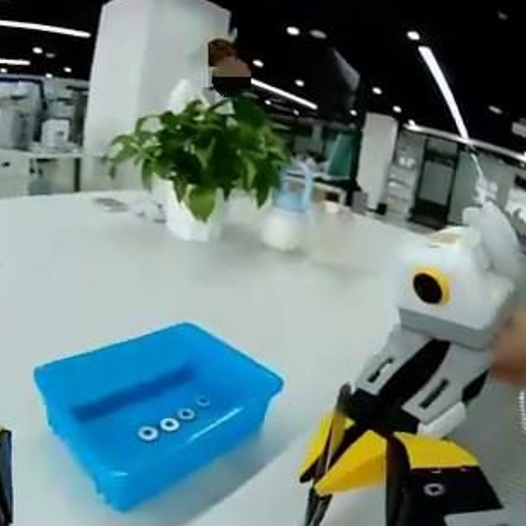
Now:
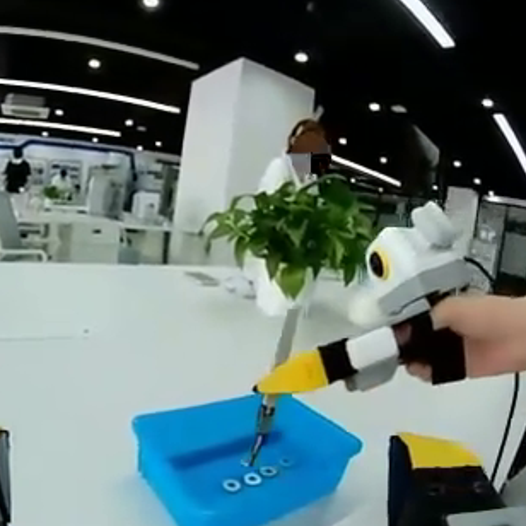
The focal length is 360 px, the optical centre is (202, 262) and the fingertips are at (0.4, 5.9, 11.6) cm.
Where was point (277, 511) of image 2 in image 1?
[199, 460]
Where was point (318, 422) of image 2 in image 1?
[232, 357]
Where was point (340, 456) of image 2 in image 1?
[260, 395]
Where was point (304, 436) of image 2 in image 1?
[219, 372]
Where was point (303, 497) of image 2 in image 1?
[225, 442]
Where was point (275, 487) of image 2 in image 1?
[195, 432]
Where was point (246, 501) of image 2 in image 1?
[166, 451]
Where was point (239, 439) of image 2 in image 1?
[151, 380]
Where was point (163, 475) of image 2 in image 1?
[74, 430]
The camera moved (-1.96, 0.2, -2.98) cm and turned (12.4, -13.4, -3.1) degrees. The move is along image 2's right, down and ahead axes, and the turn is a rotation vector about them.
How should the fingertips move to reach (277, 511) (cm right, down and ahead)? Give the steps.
In image 1: (199, 460)
Lens distortion: too large to triangulate
Estimated depth ~ 22.8 cm
Right of the camera ~ 5.8 cm
Down from the camera ~ 19.4 cm
Offset = (right, down, depth) - fingertips = (5.8, 19.4, 22.8) - (0.4, 5.9, 11.6) = (5.4, 13.5, 11.2) cm
Between the fingers? no
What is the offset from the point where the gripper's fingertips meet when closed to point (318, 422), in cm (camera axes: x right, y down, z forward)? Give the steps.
In image 1: (232, 357)
Lens distortion: too large to triangulate
Estimated depth ~ 31.0 cm
Right of the camera ~ 11.1 cm
Down from the camera ~ 15.4 cm
Offset = (right, down, depth) - fingertips = (11.1, 15.4, 31.0) - (0.4, 5.9, 11.6) = (10.7, 9.5, 19.4) cm
Between the fingers? no
